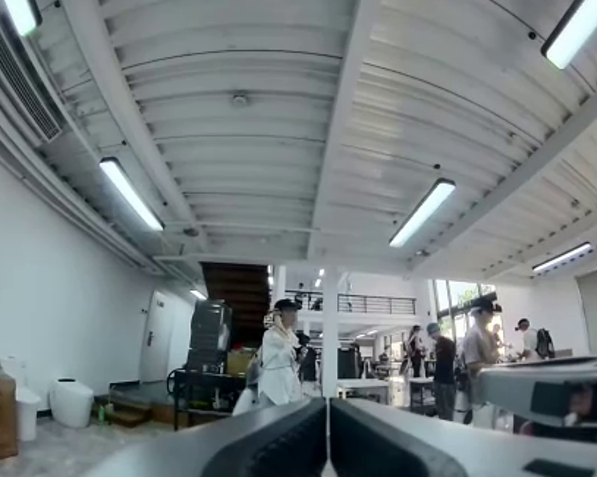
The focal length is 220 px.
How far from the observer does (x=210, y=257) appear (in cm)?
347.1

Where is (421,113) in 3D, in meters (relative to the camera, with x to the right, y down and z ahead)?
(0.900, -1.011, 1.506)

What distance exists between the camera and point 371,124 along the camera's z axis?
1676 millimetres

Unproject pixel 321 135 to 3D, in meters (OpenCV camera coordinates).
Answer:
(0.179, -0.870, 1.843)

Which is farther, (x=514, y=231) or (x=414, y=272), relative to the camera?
(x=414, y=272)

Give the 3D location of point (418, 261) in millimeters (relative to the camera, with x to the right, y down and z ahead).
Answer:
(2029, 337, 3392)

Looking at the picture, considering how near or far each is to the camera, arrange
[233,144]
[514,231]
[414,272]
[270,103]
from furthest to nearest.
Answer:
[414,272] → [514,231] → [233,144] → [270,103]

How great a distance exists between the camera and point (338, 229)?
302.9cm

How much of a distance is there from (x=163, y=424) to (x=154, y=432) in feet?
0.82

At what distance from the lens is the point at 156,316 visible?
408.7 centimetres

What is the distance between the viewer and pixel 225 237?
3420 mm

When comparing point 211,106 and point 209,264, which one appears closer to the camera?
point 211,106

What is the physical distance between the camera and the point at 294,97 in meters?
1.58

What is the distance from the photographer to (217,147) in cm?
200.4

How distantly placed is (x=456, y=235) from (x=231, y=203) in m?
2.91

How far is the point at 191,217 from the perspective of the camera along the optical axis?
9.291ft

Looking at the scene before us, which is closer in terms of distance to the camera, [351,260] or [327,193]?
[327,193]

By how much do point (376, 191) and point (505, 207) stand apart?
169.5 centimetres

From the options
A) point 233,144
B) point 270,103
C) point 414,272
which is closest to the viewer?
point 270,103

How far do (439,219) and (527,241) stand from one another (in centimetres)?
186.8

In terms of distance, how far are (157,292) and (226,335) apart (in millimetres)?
2080

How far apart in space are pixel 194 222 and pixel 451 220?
11.060 ft

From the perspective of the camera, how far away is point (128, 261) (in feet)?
11.23
